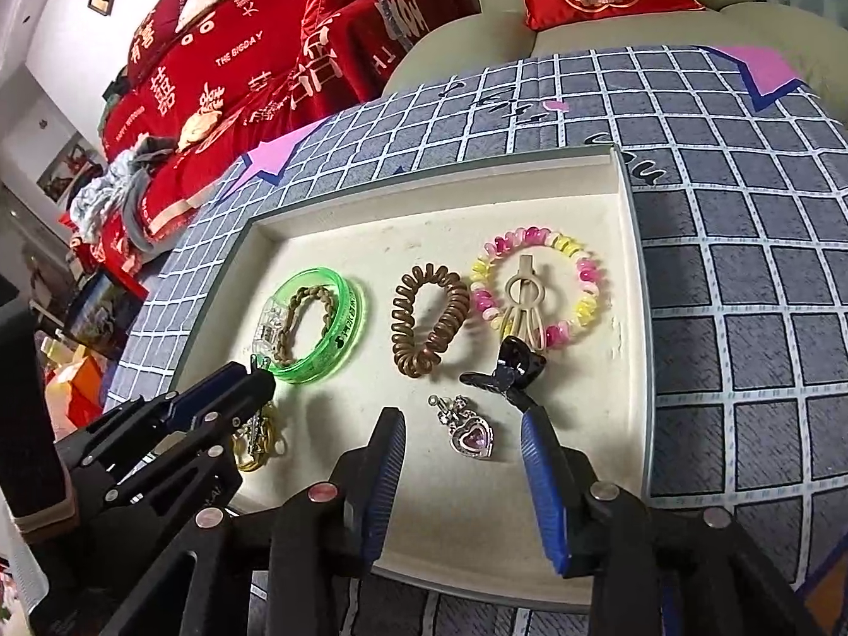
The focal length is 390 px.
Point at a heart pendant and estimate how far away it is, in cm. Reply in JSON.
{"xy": [471, 433], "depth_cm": 16.4}
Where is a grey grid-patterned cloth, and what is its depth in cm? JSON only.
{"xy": [786, 301], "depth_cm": 14.2}
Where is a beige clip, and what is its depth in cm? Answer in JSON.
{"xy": [524, 301], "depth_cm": 18.3}
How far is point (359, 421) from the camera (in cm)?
19.0
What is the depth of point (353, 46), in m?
0.657
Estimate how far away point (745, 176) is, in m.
0.184
